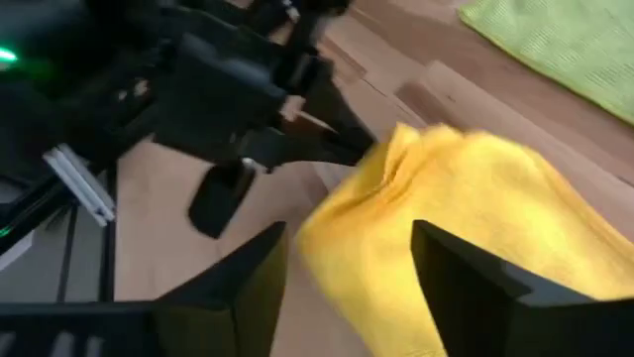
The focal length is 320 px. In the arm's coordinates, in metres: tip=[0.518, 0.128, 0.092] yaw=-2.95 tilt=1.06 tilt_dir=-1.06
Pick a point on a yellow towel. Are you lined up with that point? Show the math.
Yellow towel: pixel (468, 181)
Spot straight below the gripper: (426, 301)
Offset right in the image ≈ 0.038 m
Offset up in the image ≈ 0.062 m
Image right, in the arm's axes = (cos(yaw), sin(yaw)) = (cos(-2.95), sin(-2.95)) = (-0.982, -0.190)
Image up, in the arm's axes = (-sin(yaw), cos(yaw)) = (0.190, -0.982)
Move = offset right × image right + offset up × image up = 0.038 × (-0.982, -0.190) + 0.062 × (0.190, -0.982) = (-0.026, -0.068) m
New position = tip + move = (0.518, 0.128) + (-0.026, -0.068) = (0.492, 0.060) m
Distance to move = √((-0.026)² + (-0.068)²) = 0.073 m
Lined up (within 0.02 m)? 0.073 ≥ 0.02, so no
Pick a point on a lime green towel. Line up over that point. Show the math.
Lime green towel: pixel (569, 36)
Spot straight below the gripper: (426, 301)
Offset right in the image ≈ 0.126 m
Offset up in the image ≈ 0.157 m
Image right, in the arm's axes = (cos(yaw), sin(yaw)) = (cos(-2.95), sin(-2.95)) = (-0.982, -0.190)
Image up, in the arm's axes = (-sin(yaw), cos(yaw)) = (0.190, -0.982)
Move = offset right × image right + offset up × image up = 0.126 × (-0.982, -0.190) + 0.157 × (0.190, -0.982) = (-0.094, -0.178) m
New position = tip + move = (0.518, 0.128) + (-0.094, -0.178) = (0.424, -0.050) m
Distance to move = √((-0.094)² + (-0.178)²) = 0.201 m
Already lined up (within 0.02 m)? 0.201 ≥ 0.02, so no
